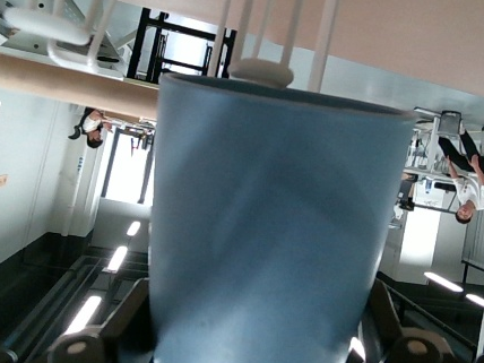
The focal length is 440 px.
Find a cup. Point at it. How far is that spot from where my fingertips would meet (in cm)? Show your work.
Where the fingertips would meet: pixel (261, 295), depth ≈ 16.4 cm
Cup: pixel (261, 226), depth ≈ 10.6 cm
Ahead = object depth - fingertip depth = 10.6 - 16.4 = -5.8 cm
Right of the fingertips ≈ 0.4 cm
Down from the fingertips ≈ -3.9 cm
Straight-line distance = √(ahead² + right² + down²) = √((-5.8)² + 0.4² + (-3.9)²) = 7.0 cm
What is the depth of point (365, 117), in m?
0.10
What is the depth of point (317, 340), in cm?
11.9
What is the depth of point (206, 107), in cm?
10.2
